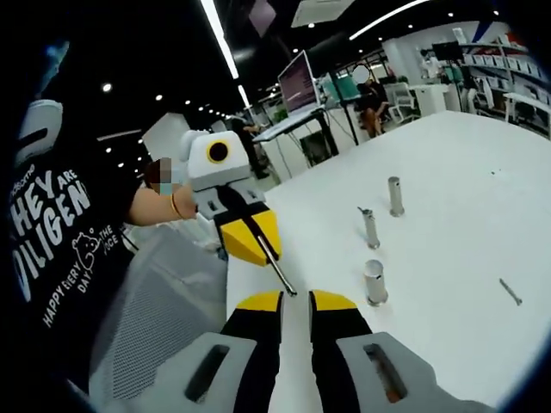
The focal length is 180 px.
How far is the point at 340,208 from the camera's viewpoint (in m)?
0.36

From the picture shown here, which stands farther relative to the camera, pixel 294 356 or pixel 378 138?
pixel 378 138

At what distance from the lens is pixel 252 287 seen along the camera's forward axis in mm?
281

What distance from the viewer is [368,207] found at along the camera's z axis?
319mm

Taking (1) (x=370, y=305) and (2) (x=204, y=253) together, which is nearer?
(1) (x=370, y=305)

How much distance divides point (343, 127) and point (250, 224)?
2.09 metres

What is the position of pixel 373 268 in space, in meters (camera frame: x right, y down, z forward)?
(0.078, 0.053, 0.146)

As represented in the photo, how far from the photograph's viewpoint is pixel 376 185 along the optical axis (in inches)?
14.33

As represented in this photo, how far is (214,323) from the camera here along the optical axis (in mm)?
259

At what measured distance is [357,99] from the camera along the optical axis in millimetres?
1484

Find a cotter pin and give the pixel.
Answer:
[283,277]

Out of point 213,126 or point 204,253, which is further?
point 213,126

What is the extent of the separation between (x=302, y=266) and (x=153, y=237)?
28.7 centimetres

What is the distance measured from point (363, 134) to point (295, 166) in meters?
0.98

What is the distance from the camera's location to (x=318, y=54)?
4.245ft

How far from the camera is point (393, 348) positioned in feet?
0.14

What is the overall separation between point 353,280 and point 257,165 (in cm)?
370.1

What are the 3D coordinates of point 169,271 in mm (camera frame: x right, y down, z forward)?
(-208, 108, 259)
